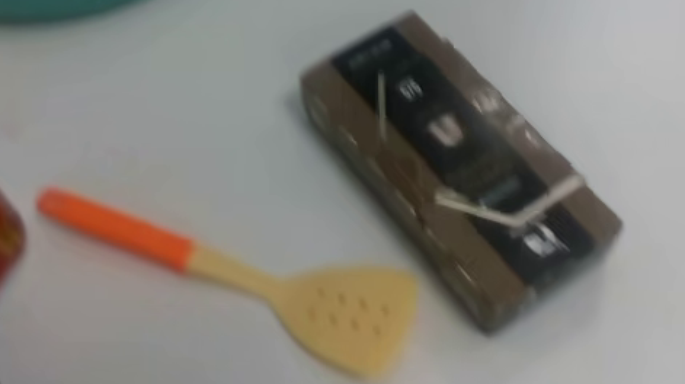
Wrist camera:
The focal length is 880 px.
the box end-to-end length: 14.3 centimeters
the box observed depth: 38.0 centimeters
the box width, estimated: 7.2 centimeters
